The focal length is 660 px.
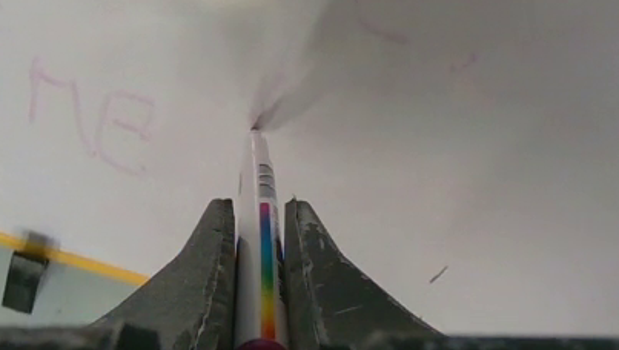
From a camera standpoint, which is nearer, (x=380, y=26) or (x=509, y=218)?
(x=380, y=26)

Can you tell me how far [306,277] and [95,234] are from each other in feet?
0.607

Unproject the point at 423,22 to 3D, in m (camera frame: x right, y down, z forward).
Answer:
(0.034, -0.046, 0.200)

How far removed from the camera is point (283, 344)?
0.095 metres

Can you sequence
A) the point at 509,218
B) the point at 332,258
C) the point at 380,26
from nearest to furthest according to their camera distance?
the point at 332,258
the point at 380,26
the point at 509,218

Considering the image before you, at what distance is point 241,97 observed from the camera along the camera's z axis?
0.219 meters

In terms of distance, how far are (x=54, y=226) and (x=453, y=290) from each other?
0.538 ft

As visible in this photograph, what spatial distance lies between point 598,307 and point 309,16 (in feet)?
0.574

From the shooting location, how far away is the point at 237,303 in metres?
0.107

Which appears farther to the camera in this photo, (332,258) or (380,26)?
(380,26)

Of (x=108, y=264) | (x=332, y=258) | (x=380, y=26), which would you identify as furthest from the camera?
(x=108, y=264)

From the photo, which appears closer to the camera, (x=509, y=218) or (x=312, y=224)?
(x=312, y=224)

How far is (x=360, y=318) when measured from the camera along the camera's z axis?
0.274ft

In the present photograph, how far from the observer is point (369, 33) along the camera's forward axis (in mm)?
202

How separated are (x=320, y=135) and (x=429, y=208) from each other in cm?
5.2

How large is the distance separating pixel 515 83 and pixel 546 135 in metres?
0.024

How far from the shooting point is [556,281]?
10.65 inches

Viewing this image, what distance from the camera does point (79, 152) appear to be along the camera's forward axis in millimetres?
235

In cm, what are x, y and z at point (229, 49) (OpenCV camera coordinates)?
(-2.6, -4.0, 20.7)

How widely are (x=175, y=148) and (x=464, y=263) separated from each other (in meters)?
0.121

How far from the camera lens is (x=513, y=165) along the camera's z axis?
234 mm

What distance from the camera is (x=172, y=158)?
236 mm

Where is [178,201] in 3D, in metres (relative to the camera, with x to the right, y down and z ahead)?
(-0.050, 0.010, 0.250)
